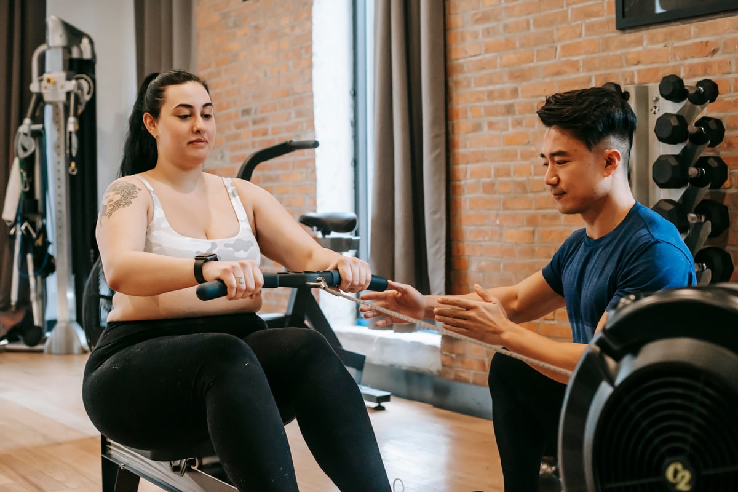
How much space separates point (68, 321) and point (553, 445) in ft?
12.1

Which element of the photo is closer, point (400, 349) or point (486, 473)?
point (486, 473)

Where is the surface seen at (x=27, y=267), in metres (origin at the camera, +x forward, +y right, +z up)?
(4.70, -2.05, -0.13)

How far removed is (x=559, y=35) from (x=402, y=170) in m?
0.85

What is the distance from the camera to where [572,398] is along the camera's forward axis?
928mm

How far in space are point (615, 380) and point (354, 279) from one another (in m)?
0.78

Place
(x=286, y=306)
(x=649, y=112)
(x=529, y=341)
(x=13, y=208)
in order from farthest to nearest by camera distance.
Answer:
(x=13, y=208) > (x=286, y=306) > (x=649, y=112) > (x=529, y=341)

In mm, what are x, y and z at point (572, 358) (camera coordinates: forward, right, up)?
(1346, 350, -194)

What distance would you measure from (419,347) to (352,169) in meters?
1.06

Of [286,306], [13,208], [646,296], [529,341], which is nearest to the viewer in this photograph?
[646,296]

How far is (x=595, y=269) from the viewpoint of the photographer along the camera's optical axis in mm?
1506

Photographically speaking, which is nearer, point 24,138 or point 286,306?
point 286,306

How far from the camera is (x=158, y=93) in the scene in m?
1.79

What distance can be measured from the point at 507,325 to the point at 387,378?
7.10 ft

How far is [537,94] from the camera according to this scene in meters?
2.88

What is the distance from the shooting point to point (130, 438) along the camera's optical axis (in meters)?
1.52

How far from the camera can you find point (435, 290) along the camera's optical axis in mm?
3184

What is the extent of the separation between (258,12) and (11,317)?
2.33 m

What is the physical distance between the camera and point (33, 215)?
459 centimetres

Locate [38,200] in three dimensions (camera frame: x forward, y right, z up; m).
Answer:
(4.67, -1.97, 0.27)

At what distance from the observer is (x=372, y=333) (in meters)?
3.62

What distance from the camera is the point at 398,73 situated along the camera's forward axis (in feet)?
10.8
